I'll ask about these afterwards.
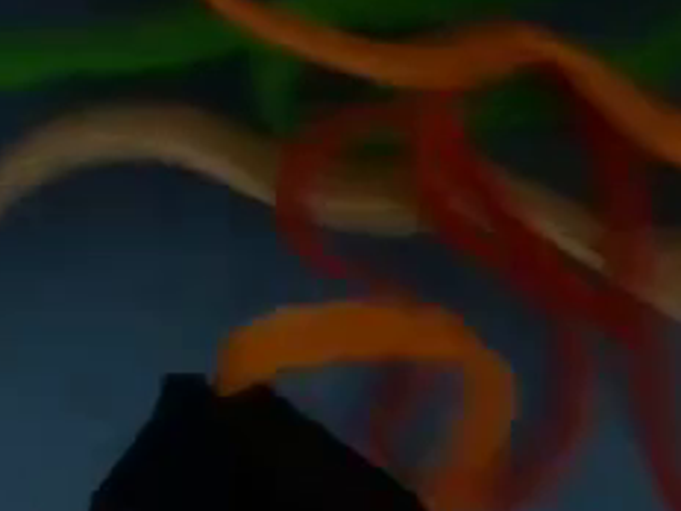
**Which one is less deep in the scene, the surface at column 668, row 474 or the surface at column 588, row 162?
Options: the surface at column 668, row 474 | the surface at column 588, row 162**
the surface at column 588, row 162

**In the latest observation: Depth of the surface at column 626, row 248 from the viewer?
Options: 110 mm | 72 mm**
110 mm

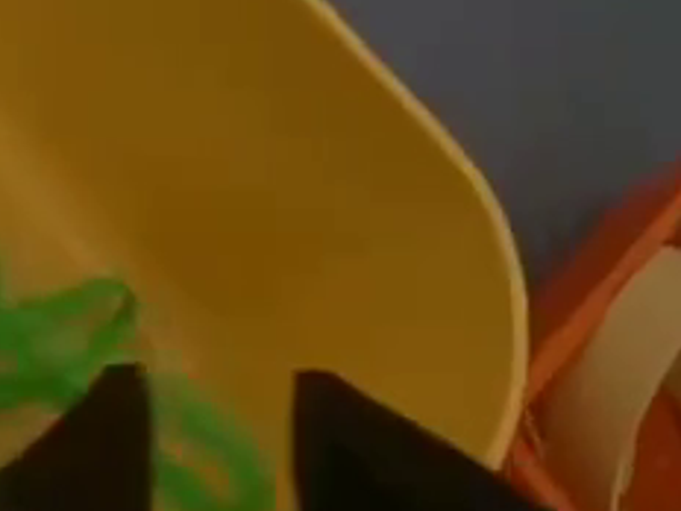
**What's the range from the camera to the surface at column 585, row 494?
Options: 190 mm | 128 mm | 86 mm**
190 mm

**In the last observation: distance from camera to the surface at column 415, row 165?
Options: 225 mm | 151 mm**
151 mm

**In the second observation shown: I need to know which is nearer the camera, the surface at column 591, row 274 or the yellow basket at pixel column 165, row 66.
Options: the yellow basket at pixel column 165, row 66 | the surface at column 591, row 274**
the yellow basket at pixel column 165, row 66

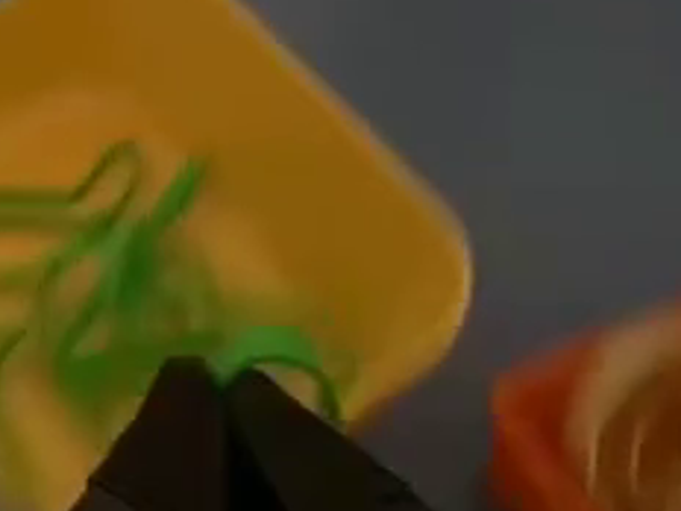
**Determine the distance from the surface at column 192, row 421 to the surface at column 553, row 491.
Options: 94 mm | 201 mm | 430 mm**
201 mm

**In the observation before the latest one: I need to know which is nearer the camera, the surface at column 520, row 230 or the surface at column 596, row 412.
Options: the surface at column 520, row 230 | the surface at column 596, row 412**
the surface at column 596, row 412

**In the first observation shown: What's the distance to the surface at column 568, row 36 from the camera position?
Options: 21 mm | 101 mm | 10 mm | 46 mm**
101 mm

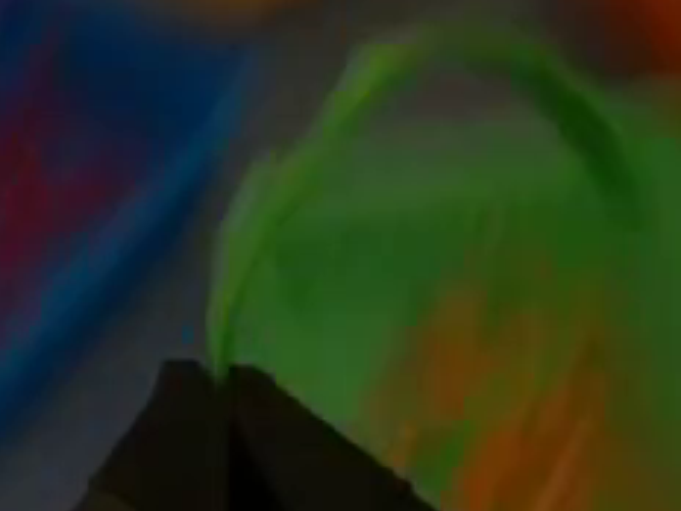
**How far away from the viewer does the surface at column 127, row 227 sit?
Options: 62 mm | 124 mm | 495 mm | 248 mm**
248 mm

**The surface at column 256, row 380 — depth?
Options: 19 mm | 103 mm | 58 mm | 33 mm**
103 mm

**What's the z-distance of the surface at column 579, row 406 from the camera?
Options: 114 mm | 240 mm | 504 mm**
240 mm

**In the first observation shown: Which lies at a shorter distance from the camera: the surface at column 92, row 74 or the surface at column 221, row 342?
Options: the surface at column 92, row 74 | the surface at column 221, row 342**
the surface at column 92, row 74

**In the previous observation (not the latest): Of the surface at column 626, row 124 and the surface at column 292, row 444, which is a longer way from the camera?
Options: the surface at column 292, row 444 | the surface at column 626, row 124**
the surface at column 626, row 124

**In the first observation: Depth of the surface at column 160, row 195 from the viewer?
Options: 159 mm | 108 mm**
108 mm

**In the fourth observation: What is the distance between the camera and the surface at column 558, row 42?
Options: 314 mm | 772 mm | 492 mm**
314 mm

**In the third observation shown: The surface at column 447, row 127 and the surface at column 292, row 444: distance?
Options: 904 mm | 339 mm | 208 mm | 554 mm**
339 mm

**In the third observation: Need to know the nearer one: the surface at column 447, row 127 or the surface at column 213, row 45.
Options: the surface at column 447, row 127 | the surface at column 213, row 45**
the surface at column 213, row 45

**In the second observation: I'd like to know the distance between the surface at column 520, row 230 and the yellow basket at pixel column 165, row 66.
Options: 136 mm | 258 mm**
136 mm

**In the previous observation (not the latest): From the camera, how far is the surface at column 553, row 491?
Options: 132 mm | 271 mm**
271 mm

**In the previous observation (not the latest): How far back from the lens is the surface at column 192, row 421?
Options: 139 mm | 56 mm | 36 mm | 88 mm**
88 mm

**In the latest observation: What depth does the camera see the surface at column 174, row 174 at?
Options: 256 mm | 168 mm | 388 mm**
256 mm

